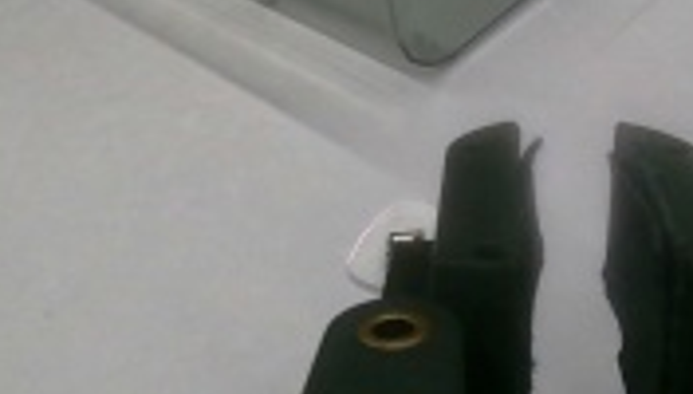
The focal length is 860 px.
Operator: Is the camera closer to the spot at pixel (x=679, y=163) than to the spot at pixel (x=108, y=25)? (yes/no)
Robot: Yes.
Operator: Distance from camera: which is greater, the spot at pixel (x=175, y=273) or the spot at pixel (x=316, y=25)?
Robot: Of the spot at pixel (x=175, y=273) and the spot at pixel (x=316, y=25), the one with the larger depth is the spot at pixel (x=316, y=25).
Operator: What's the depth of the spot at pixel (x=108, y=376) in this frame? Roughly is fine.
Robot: The spot at pixel (x=108, y=376) lies at roughly 0.16 m from the camera.
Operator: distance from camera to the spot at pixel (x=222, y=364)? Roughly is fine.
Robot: The camera is separated from the spot at pixel (x=222, y=364) by 0.16 m.
